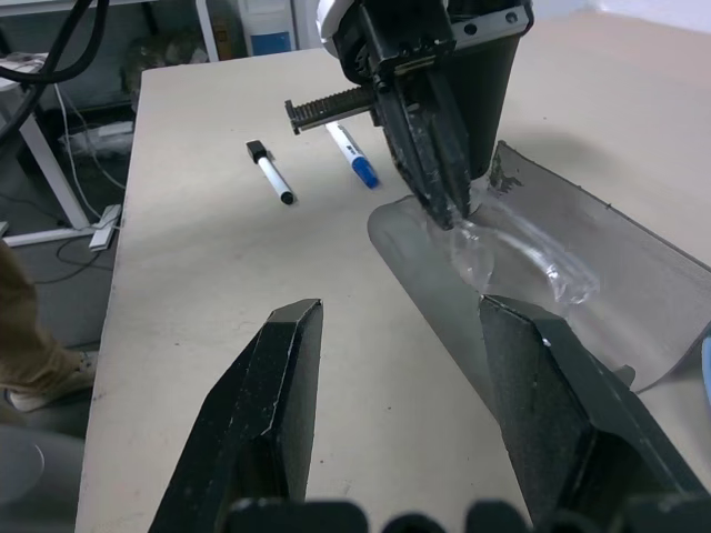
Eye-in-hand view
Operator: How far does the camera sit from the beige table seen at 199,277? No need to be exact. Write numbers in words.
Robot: twenty-seven centimetres
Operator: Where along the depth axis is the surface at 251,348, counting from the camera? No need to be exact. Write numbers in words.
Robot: seven centimetres
